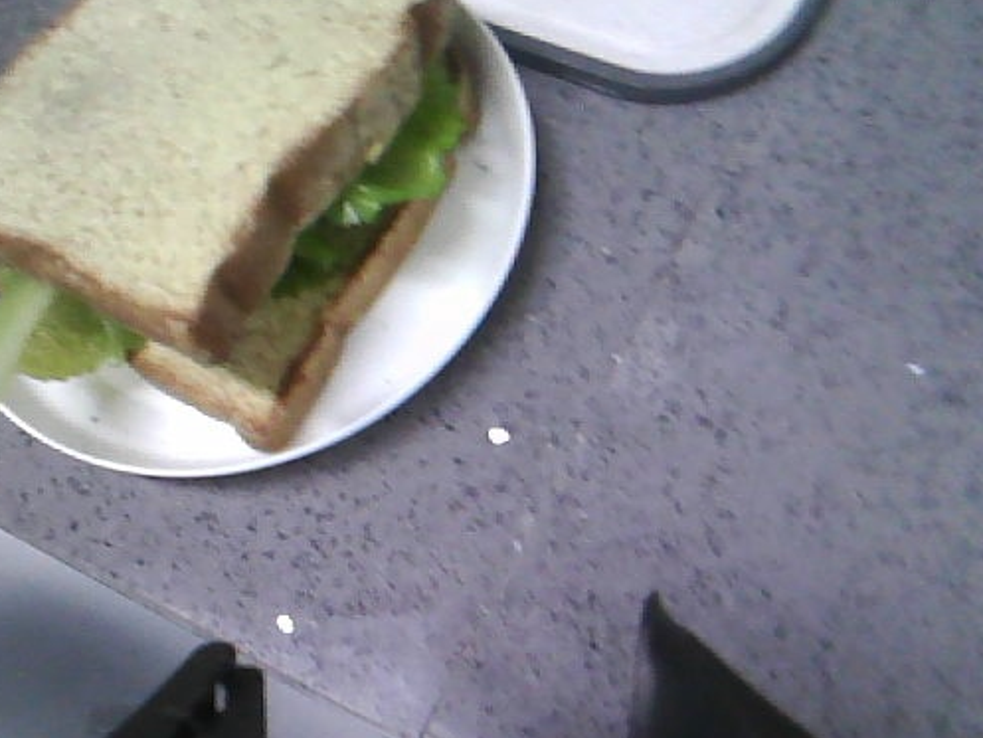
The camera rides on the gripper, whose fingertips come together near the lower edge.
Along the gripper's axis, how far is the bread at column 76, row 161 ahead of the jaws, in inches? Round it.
6 inches
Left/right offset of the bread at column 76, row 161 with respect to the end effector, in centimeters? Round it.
9 centimeters left
